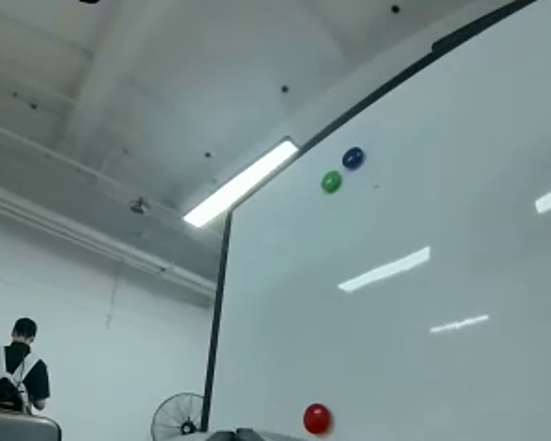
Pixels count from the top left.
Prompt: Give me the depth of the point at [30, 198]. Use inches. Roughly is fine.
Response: The point at [30, 198] sits about 90 in away.

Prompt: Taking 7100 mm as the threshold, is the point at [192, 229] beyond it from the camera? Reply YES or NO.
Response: NO.

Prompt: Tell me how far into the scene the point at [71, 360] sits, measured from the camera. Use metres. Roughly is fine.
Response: The point at [71, 360] sits about 2.06 m away.

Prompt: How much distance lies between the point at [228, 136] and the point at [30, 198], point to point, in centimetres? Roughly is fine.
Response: Estimated: 213 cm.

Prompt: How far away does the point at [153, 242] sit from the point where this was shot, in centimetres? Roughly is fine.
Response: Roughly 310 cm.

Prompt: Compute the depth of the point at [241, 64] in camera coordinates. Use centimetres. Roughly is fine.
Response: It's roughly 235 cm from the lens.

